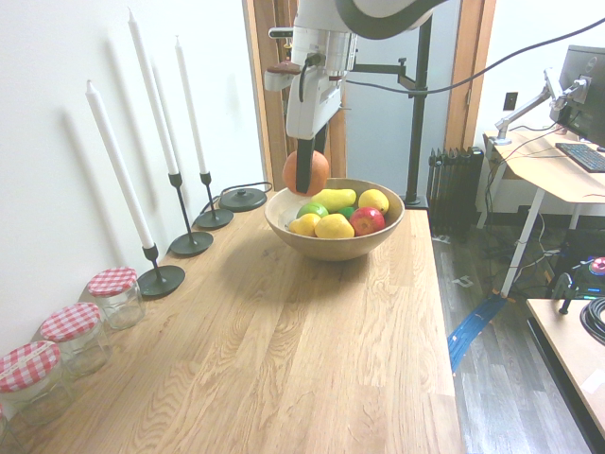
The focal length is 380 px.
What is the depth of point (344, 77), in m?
0.596
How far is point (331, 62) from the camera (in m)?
0.481
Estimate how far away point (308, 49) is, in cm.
47.7
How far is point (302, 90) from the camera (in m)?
0.444
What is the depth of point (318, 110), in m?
0.477
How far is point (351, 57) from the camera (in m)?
0.494
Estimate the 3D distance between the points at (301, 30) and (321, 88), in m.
0.078
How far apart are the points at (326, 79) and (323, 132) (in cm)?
11.9
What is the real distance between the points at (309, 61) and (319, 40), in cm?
4.5
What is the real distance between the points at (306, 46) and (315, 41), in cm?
1.3
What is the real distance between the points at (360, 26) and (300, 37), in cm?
12.1
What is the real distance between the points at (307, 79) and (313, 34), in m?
0.065
